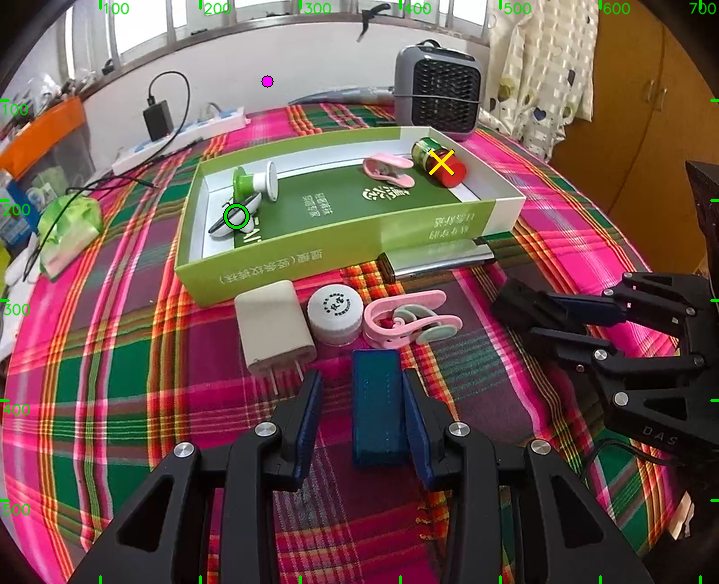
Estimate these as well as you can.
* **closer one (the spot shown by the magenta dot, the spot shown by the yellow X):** the spot shown by the yellow X
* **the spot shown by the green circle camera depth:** 163 millimeters
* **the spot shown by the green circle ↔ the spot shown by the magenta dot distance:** 535 millimeters
